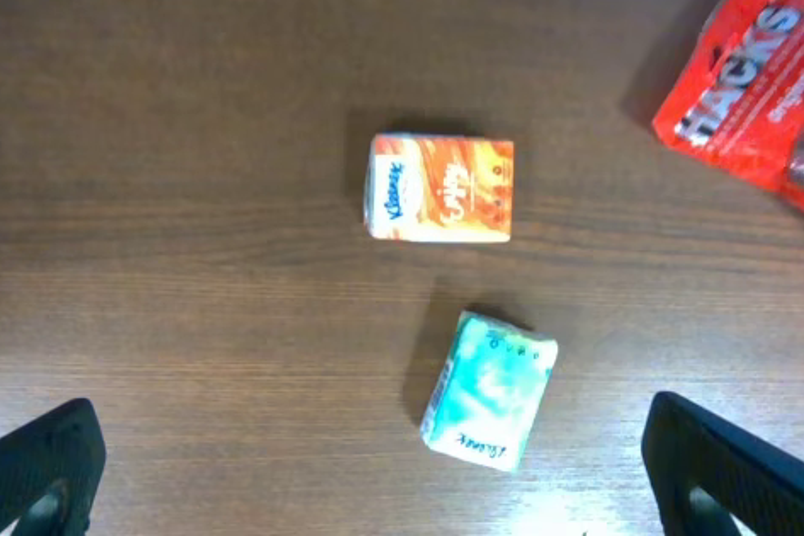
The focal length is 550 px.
Would a 20 mm gap between the fingers be too small for the teal tissue pack? (Y/N)
Answer:
Y
The teal tissue pack doesn't move. Which direction in the frame, up or down, does the orange box at (437,188) have to travel to reach it?
Answer:
down
Someone wants to drag the teal tissue pack to the red bag at (774,111). Do they drag it right or left in the picture?
Answer:
right
Hey, quick question: would the orange box at (437,188) be too wide for the gripper if the fingers open to 30 mm? (Y/N)
Answer:
Y
For the red bag at (774,111) to end up at the orange box at (437,188), does it shift right or left?
Answer:
left
If the teal tissue pack were slid to the red bag at (774,111), which way would it move in the image, down or up?
Answer:
up
